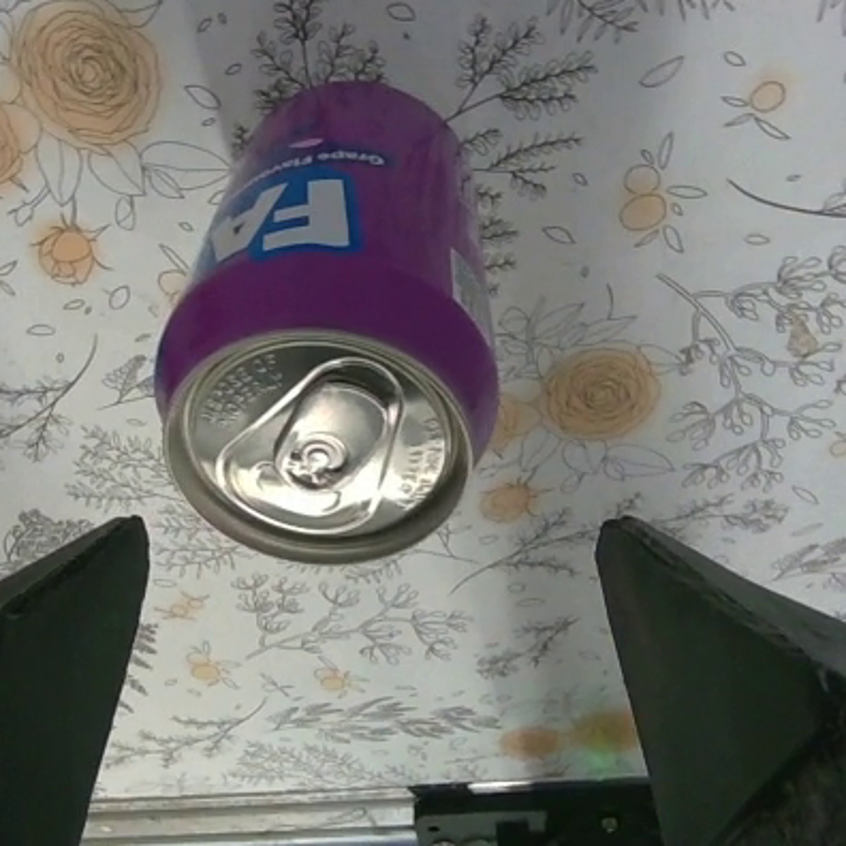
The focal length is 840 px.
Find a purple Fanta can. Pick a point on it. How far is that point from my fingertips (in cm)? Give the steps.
Where the fingertips would meet: pixel (371, 503), depth ≈ 14.9 cm
Purple Fanta can: pixel (327, 387), depth ≈ 13.7 cm
Ahead = object depth − fingertip depth = 13.7 − 14.9 = -1.2 cm
Right of the fingertips ≈ -0.7 cm
Down from the fingertips ≈ -2.0 cm
Distance = √(ahead² + right² + down²) = √((-1.2)² + (-0.7)² + (-2.0)²) = 2.4 cm
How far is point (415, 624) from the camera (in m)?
0.354
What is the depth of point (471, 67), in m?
0.216
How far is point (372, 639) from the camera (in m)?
0.361
